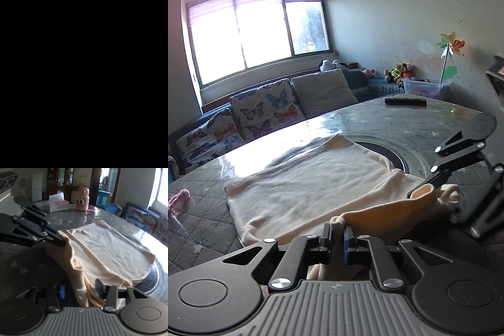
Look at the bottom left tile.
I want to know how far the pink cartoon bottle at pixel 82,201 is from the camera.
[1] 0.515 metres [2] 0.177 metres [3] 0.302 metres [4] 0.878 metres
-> 1
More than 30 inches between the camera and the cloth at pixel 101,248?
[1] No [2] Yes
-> 1
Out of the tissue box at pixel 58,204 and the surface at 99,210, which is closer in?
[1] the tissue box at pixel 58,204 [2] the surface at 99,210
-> 1
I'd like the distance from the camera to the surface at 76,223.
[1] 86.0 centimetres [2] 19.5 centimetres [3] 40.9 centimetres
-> 3
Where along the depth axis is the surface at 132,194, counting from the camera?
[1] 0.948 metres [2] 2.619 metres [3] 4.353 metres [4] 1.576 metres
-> 4
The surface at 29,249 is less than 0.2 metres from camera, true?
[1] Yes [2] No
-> 2
